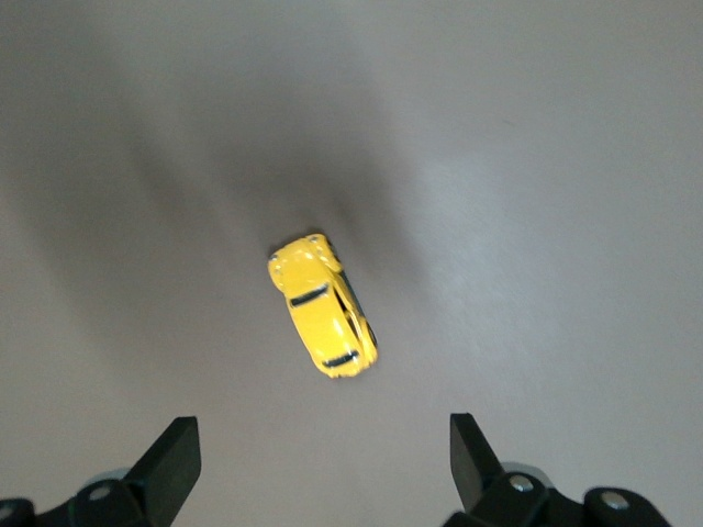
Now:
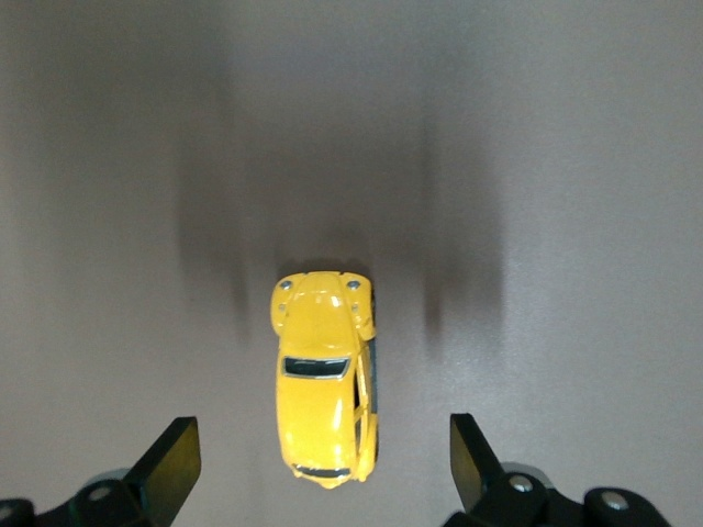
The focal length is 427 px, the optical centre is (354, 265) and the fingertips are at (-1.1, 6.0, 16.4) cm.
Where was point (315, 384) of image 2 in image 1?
[313, 304]
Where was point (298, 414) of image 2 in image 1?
[310, 326]
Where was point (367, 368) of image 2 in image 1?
[345, 289]
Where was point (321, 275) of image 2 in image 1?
[292, 243]
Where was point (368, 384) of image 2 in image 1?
[349, 299]
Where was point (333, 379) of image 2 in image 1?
[322, 296]
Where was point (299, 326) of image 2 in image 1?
[291, 277]
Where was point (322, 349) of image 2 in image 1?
[309, 284]
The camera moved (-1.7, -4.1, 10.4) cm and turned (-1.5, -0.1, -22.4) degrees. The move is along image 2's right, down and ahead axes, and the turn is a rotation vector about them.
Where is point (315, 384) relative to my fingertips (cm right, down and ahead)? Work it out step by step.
In image 1: (313, 304)
Lens distortion: small
With the camera's turn undone = (313, 304) rotated by (1.5, 0.1, 22.4) degrees = (304, 275)
Parallax in y = 275 - 384 = -109 px
Pixels from centre = 275 - 265 = 10 px
Depth = (focal length · move down - pixels from centre · move ahead) / parallax = (427 · (-4.1) - 10 · 10.4) / (-109) = (-1750.7 - 104) / (-109) = -1854.7 / (-109) = 17.0 cm
Right of the camera = (x - centre x) · depth / focal length = (315 - 354) · 17.0 / 427 = -1.6 cm
Down from the camera = (y - centre y) · depth / focal length = (384 - 265) · 17.0 / 427 = 4.7 cm
From the fingertips = (right, down, depth) - fingertips = (-1.6, 4.7, 17.0) - (-1.1, 6.0, 16.4) = (-0.5, -1.3, 0.6) cm
If I closed now, would that point be between the fingertips? maybe
